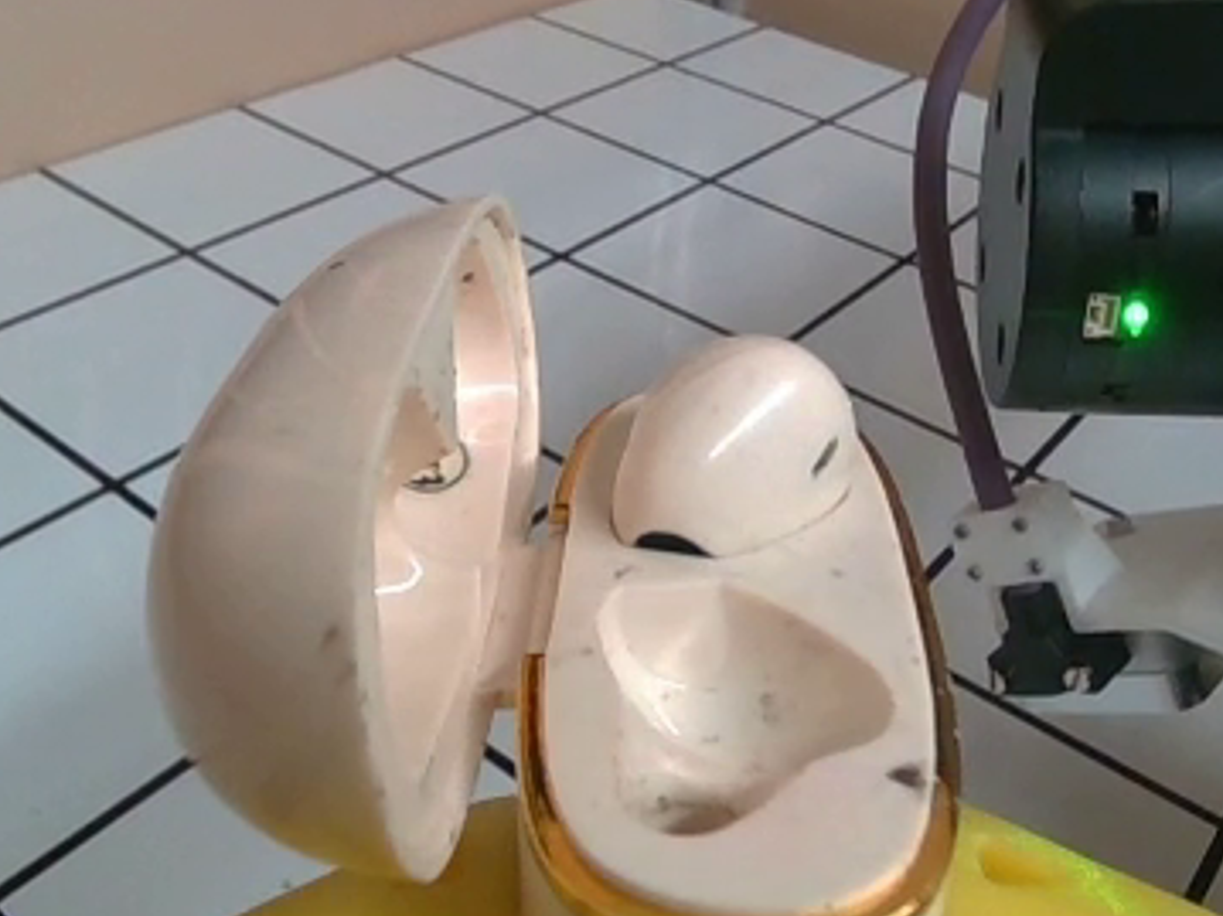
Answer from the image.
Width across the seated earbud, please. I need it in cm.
1.5cm.
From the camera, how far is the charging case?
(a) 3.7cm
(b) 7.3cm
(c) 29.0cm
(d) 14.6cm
b
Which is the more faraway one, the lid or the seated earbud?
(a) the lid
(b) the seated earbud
b
